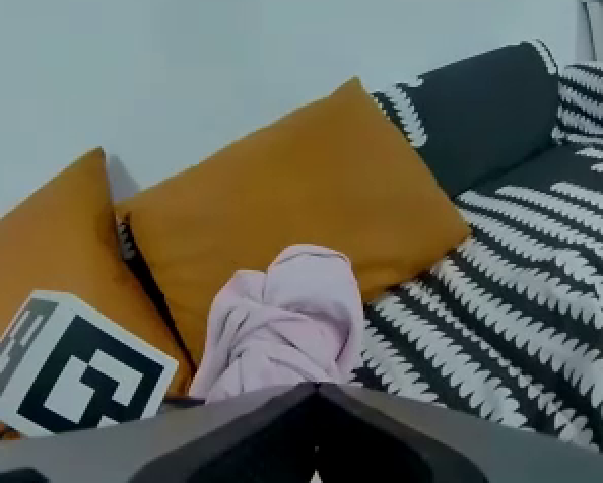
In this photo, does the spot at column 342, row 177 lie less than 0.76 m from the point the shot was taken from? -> Yep
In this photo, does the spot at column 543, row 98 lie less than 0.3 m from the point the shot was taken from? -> Nope
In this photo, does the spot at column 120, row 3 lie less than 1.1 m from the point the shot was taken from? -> Yep
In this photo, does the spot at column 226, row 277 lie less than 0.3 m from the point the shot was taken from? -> Nope
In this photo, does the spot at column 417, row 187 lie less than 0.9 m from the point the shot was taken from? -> Yep
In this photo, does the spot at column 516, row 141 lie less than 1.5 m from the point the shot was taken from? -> Yep
